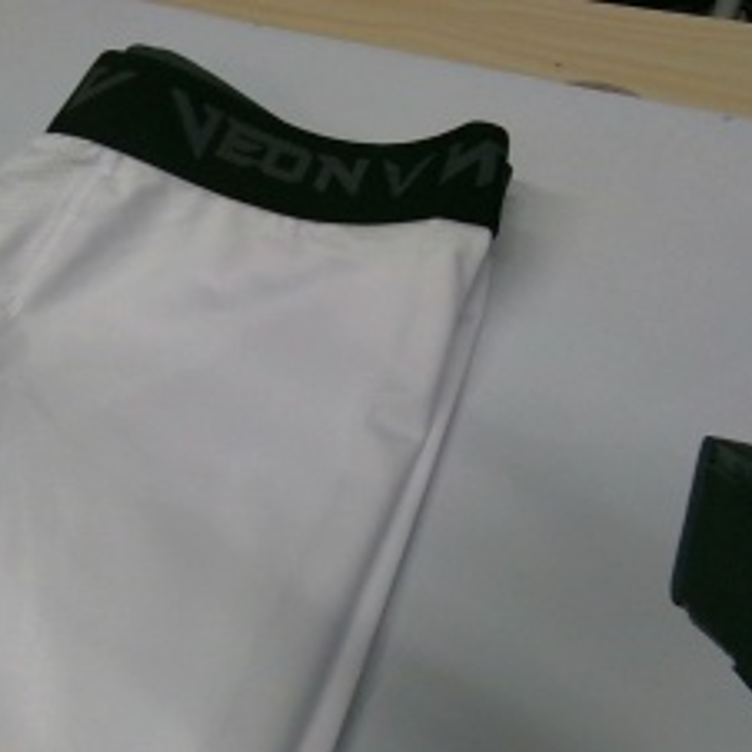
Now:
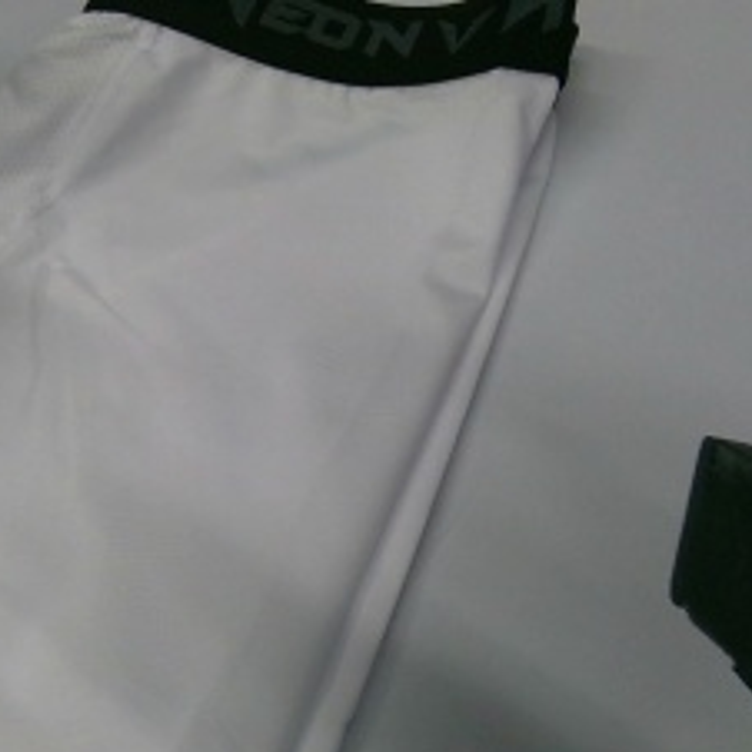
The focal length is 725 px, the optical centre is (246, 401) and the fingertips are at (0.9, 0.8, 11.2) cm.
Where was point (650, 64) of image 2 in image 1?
[577, 207]
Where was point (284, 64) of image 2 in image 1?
[237, 195]
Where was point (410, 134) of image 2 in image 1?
[356, 271]
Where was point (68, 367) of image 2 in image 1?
[27, 494]
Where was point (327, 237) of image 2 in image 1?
[277, 370]
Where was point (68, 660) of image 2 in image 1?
out of view
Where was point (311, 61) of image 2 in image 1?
[263, 194]
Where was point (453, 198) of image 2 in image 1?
[394, 340]
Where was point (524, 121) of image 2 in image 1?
[459, 270]
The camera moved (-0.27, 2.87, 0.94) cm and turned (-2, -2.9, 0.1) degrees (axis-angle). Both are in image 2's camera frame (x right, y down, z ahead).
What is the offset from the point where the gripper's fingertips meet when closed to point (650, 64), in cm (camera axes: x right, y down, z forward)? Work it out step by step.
Same point in image 1: (577, 207)
Lens distortion: small
Corrected for the turn = (577, 207) rotated by (2, 2.9, -0.1) degrees = (626, 174)
Disparity in y = 174 − 64 = 110 px
Pixels from centre = 174 − 401 = -227 px
Depth = (focal length × move down − pixels from centre × move ahead) ÷ disparity = (725 × 2.87 − (-227) × 0.94) ÷ 110 = (2080.75 − (-213.38)) ÷ 110 = 2294.13 ÷ 110 = 20.9 cm
Right of the camera ≈ 11.8 cm
Down from the camera ≈ -9.8 cm
Offset = (right, down, depth) − fingertips = (11.8, -9.8, 20.9) − (0.9, 0.8, 11.2) = (10.9, -10.6, 9.7) cm
Between the fingers? no
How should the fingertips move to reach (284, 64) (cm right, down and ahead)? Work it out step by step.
Same point in image 1: (237, 195)
Lens distortion: small
Corrected for the turn = (237, 195) rotated by (2, 2.9, -0.1) degrees = (273, 167)
Disparity in y = 167 − 64 = 103 px
Pixels from centre = 167 − 401 = -234 px
Depth = (focal length × move down − pixels from centre × move ahead) ÷ disparity = (725 × 2.87 − (-234) × 0.94) ÷ 103 = (2080.75 − (-219.96)) ÷ 103 = 2300.71 ÷ 103 = 22.3 cm
Right of the camera = (x − centre x) × depth ÷ focal length = (284 − 246) × 22.3 ÷ 725 = 1.2 cm
Down from the camera = (y − centre y) × depth ÷ focal length = (64 − 401) × 22.3 ÷ 725 = -10.4 cm
Offset = (right, down, depth) − fingertips = (1.2, -10.4, 22.3) − (0.9, 0.8, 11.2) = (0.3, -11.2, 11.1) cm
Between the fingers? no
